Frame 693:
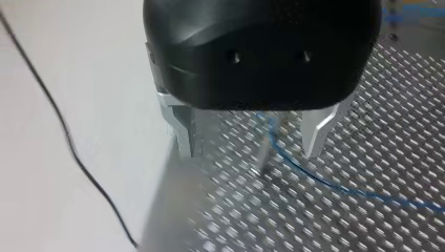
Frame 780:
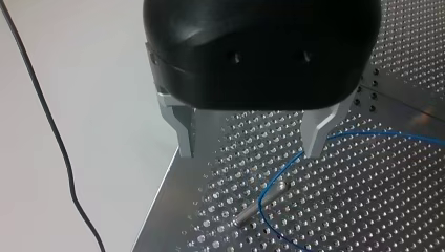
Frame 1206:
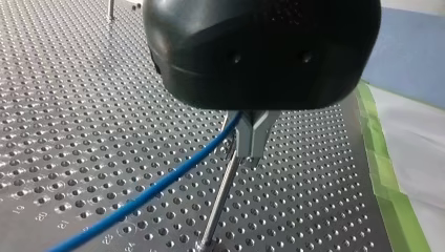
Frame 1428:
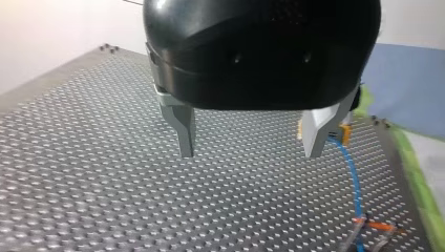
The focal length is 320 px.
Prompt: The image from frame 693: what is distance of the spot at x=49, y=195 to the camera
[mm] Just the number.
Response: 353

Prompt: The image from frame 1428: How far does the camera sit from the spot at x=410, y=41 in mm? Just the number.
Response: 1217

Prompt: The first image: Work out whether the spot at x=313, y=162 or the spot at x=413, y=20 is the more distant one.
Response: spot at x=413, y=20

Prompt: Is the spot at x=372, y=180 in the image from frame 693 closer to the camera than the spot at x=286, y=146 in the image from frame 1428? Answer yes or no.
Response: Yes.

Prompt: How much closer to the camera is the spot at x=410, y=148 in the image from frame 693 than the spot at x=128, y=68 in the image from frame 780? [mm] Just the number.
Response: 82

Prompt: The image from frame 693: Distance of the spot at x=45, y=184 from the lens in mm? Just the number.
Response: 358

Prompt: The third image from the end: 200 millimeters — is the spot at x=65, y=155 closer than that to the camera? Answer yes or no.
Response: No.

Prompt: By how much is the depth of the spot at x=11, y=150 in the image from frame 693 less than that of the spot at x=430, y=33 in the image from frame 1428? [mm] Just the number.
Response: 809

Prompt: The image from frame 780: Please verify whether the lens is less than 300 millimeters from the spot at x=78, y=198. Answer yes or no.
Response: No.

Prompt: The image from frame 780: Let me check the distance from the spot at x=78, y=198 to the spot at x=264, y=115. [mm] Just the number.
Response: 292

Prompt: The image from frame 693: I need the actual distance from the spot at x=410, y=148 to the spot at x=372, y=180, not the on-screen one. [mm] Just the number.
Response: 76

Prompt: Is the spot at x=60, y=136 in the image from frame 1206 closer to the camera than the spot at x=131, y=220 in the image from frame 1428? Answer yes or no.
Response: Yes.

